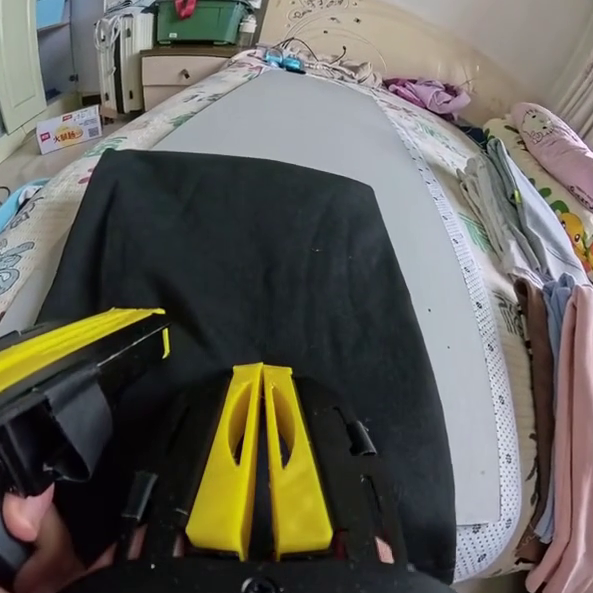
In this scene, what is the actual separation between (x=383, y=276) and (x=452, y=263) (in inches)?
6.74

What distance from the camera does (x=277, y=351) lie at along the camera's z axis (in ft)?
0.548

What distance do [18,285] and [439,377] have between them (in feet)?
1.228

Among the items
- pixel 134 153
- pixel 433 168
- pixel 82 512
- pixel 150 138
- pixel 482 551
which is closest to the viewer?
pixel 82 512

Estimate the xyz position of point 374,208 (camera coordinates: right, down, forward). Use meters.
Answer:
(0.083, -0.096, 0.297)

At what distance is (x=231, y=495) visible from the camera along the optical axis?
0.056 meters

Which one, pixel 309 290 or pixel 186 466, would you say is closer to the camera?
pixel 186 466

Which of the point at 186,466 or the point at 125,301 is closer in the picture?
the point at 186,466

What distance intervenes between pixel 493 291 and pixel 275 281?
341 mm

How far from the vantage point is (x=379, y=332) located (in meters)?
0.199

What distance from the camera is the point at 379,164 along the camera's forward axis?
1.598ft

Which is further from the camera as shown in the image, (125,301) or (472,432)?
(472,432)

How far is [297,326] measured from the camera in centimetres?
18.1

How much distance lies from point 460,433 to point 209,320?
211 millimetres

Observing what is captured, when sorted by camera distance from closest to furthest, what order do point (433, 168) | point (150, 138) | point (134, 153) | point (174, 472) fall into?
point (174, 472)
point (134, 153)
point (150, 138)
point (433, 168)

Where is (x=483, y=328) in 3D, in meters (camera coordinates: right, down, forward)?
(0.218, 0.024, 0.291)

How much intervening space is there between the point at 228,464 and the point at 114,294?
0.458 feet

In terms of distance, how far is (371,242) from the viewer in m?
0.261

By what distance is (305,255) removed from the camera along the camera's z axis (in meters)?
0.220

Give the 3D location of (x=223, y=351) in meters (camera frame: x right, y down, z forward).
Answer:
(-0.042, 0.030, 0.155)

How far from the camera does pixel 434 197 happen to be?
478 mm

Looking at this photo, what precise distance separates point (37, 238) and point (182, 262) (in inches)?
7.43

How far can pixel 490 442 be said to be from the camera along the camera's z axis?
19.6 cm
